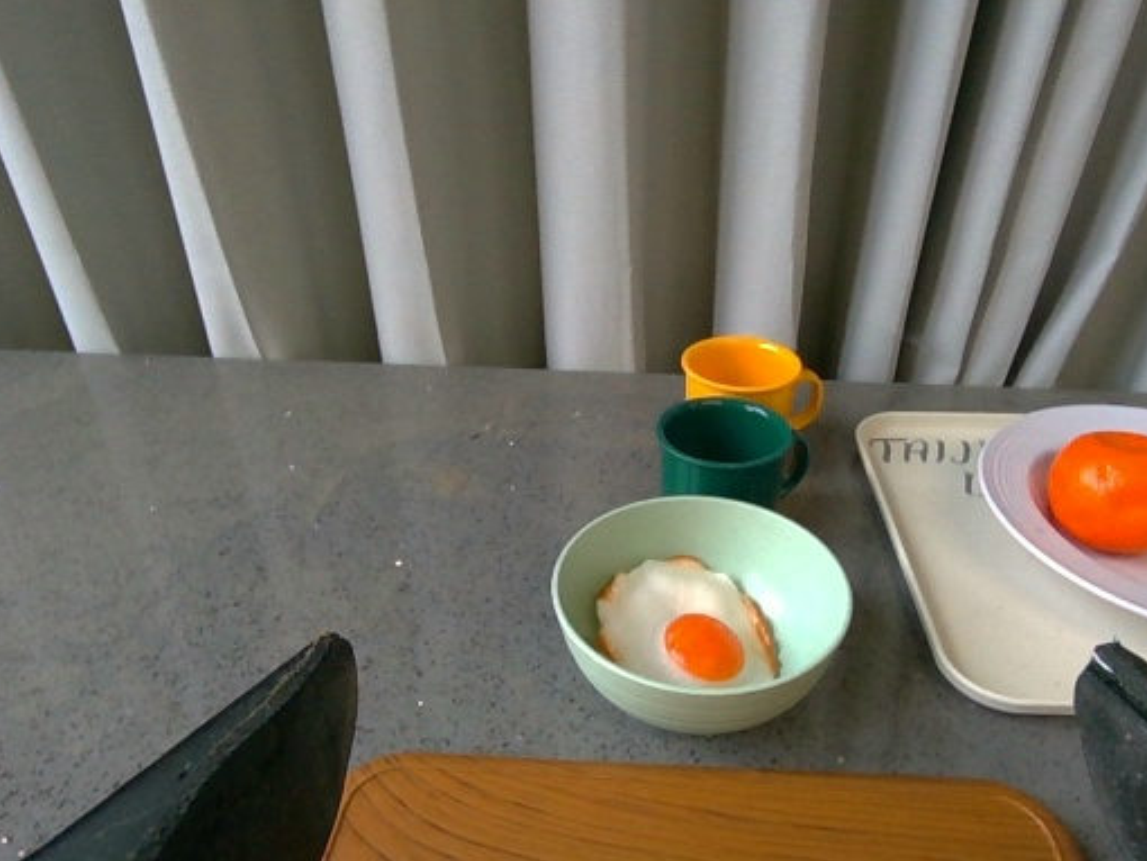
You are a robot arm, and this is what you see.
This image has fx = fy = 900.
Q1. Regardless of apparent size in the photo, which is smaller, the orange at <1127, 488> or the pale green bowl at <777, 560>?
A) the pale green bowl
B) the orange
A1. B

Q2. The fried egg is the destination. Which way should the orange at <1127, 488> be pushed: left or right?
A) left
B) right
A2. A

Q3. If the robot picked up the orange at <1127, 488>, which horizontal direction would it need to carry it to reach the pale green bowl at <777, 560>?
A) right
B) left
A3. B

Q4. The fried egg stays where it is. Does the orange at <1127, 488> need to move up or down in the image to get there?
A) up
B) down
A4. B

